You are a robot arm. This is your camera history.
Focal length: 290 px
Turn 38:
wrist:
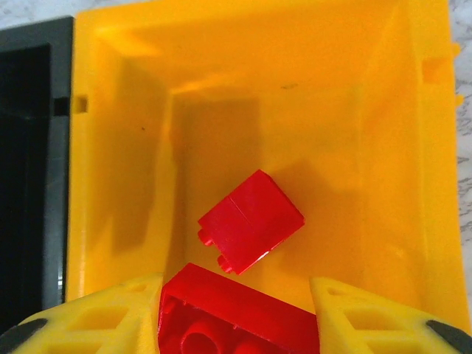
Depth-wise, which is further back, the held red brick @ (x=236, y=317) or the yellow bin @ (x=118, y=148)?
the yellow bin
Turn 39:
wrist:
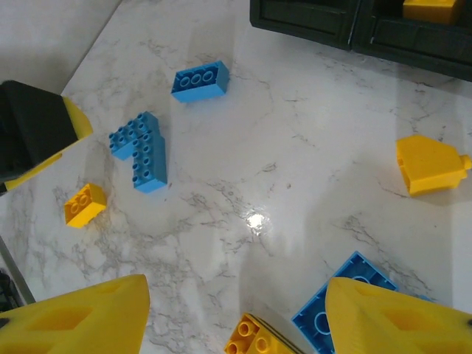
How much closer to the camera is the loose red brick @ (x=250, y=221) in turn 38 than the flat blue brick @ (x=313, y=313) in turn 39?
0.06 m
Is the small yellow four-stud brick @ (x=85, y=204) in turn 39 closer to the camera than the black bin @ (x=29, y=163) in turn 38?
no
